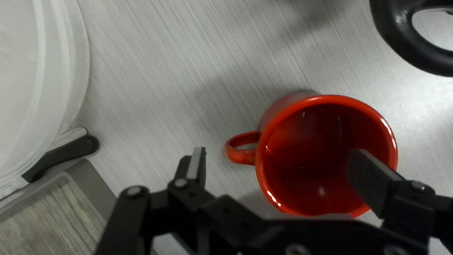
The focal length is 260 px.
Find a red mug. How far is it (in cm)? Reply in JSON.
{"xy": [315, 125], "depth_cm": 24.4}
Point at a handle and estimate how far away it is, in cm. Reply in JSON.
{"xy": [430, 57], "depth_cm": 12.2}
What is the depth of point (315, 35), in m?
0.227
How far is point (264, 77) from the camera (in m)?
0.242
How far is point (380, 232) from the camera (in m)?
0.083
